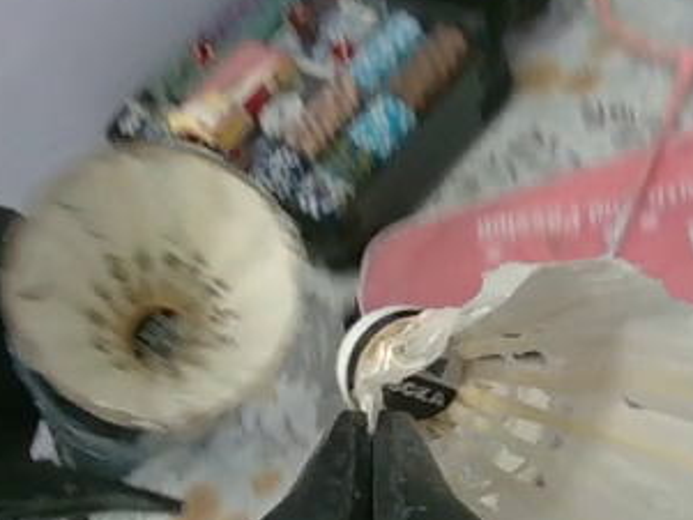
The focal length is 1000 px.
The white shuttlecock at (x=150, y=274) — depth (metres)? 0.242 metres or so.
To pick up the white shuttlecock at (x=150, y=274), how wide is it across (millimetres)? About 66 millimetres.
